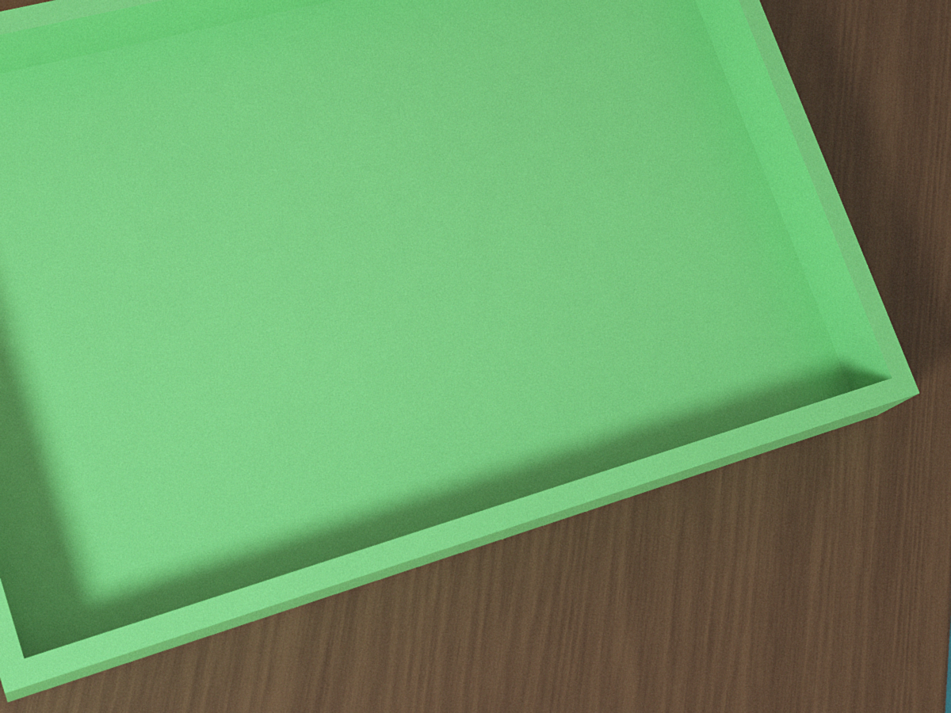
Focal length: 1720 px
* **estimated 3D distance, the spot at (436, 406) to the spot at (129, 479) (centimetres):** 9.8
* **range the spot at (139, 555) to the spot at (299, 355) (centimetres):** 7.9
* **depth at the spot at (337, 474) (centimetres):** 53.0
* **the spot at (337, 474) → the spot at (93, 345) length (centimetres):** 8.4
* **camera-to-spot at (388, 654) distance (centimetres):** 52.3
